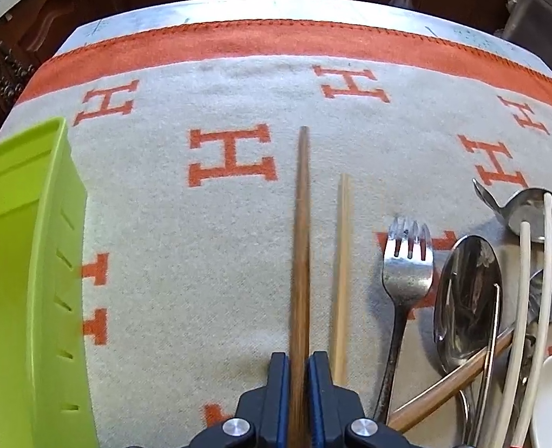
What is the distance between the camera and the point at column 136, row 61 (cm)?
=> It's 23.8 cm away.
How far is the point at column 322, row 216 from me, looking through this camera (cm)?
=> Somewhere near 15.9 cm.
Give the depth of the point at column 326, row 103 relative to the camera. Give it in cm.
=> 20.6 cm.
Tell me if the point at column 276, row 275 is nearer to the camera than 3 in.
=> no
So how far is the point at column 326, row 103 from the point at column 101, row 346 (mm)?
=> Somewhere around 189 mm.
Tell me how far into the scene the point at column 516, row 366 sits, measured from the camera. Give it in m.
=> Roughly 0.104 m.
